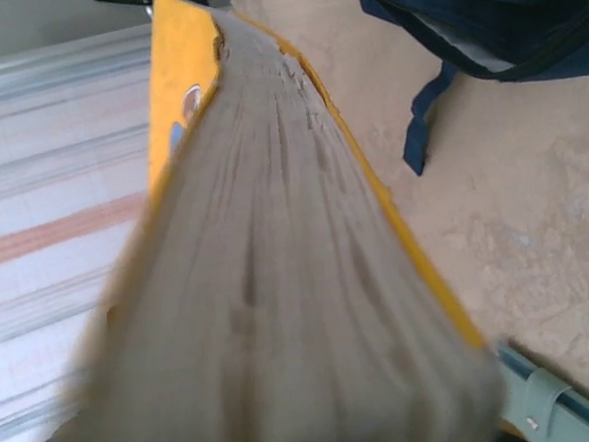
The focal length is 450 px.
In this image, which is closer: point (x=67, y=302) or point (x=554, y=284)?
point (x=554, y=284)
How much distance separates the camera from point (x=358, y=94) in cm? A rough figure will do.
44 centimetres
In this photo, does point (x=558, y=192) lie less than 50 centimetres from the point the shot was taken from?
yes
